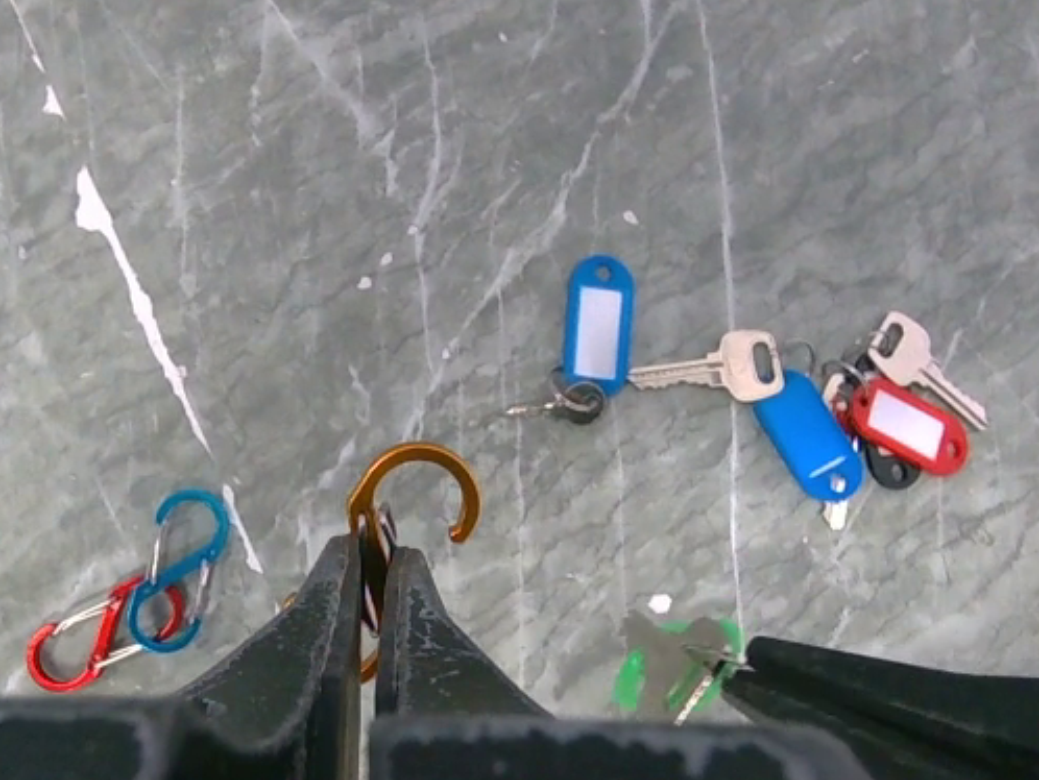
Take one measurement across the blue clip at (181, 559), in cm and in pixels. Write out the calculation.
Real size ≈ 5.2 cm
Edges: (153, 651), (203, 490)
Size in the image = √((203 − 153)² + (651 − 490)²) = 169 px
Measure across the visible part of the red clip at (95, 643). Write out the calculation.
Real size ≈ 2.0 cm
Edges: (77, 611), (107, 665)
Size in the image = √((107 − 77)² + (665 − 611)²) = 62 px
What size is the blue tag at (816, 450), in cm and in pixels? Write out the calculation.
Real size ≈ 4.1 cm
Edges: (779, 394), (847, 496)
Size in the image = √((847 − 779)² + (496 − 394)²) = 123 px
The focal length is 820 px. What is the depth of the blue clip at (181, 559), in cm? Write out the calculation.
Depth = focal length × real size / size in the image = 820 × 5.2 / 169 = 25.2 cm
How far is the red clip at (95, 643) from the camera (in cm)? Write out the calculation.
Depth = focal length × real size / size in the image = 820 × 2.0 / 62 = 26.5 cm
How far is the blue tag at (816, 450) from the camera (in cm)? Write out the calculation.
Depth = focal length × real size / size in the image = 820 × 4.1 / 123 = 27.3 cm
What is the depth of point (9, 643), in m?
0.258
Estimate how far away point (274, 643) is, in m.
0.097
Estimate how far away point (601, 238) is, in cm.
27.7
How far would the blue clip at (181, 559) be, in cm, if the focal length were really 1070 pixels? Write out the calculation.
Depth = focal length × real size / size in the image = 1070 × 5.2 / 169 = 32.9 cm
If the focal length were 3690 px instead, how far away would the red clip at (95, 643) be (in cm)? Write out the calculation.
Depth = focal length × real size / size in the image = 3690 × 2.0 / 62 = 119.0 cm
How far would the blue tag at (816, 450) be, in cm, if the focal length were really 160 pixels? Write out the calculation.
Depth = focal length × real size / size in the image = 160 × 4.1 / 123 = 5.3 cm
